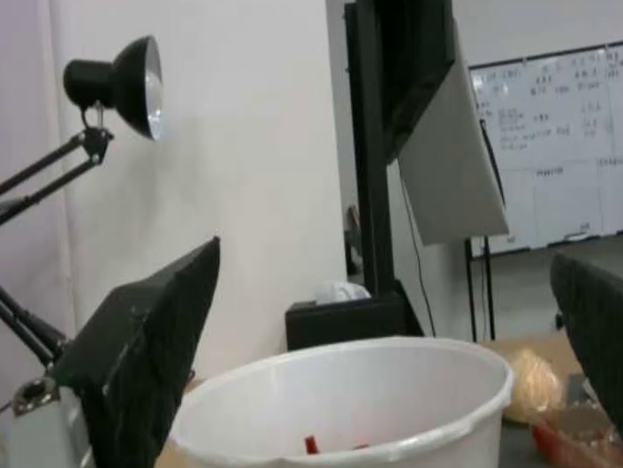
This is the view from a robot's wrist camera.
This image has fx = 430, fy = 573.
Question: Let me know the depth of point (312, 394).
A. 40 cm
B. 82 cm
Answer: A

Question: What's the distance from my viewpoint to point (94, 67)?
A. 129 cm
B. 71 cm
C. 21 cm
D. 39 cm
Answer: B

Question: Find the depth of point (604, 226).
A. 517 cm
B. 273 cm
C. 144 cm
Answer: B

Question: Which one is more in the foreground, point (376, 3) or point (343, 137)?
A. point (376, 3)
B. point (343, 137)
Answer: A

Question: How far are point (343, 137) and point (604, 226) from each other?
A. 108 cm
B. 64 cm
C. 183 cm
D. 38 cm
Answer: C

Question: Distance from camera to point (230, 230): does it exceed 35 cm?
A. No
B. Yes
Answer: B

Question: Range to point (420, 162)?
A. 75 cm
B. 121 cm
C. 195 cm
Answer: C

